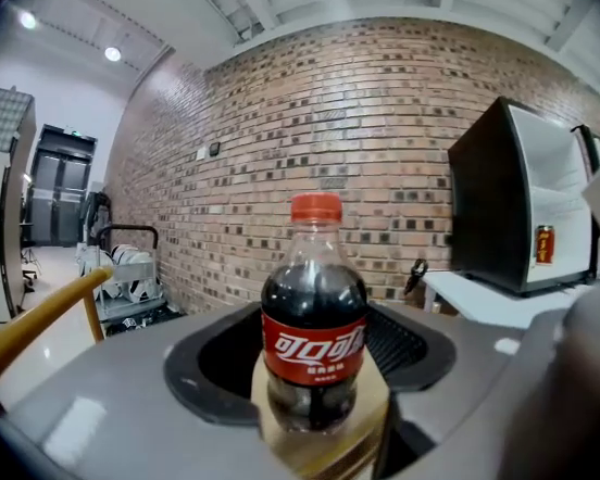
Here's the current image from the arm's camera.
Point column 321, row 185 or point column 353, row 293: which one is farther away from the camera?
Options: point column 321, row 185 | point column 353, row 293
point column 321, row 185
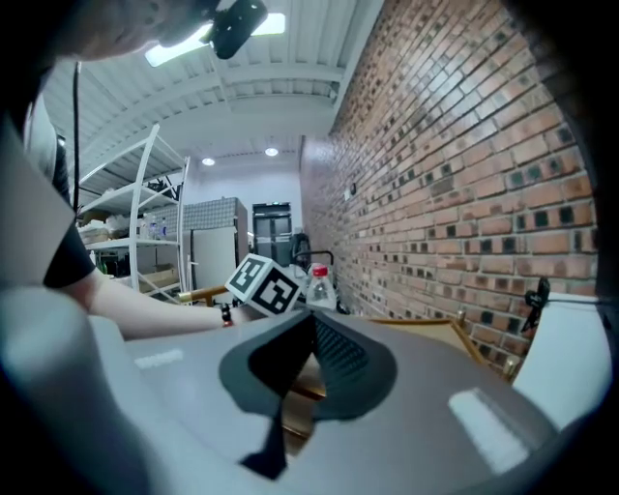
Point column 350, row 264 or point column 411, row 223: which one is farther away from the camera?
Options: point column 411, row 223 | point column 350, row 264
point column 350, row 264
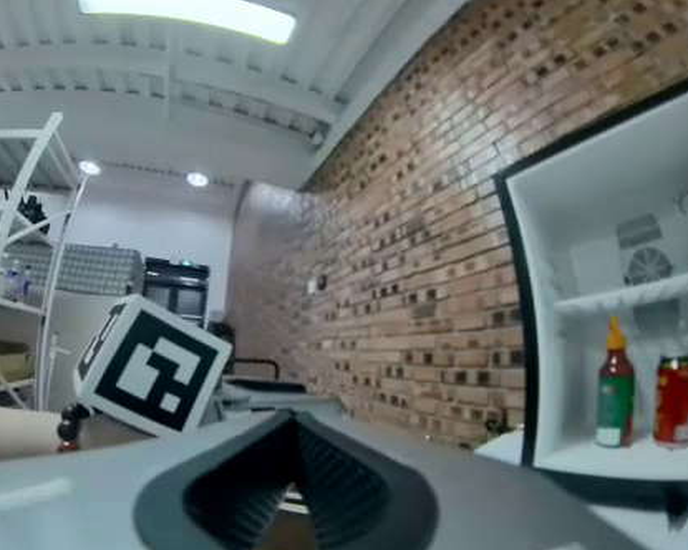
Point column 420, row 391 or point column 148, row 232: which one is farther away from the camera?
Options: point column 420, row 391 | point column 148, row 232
point column 148, row 232
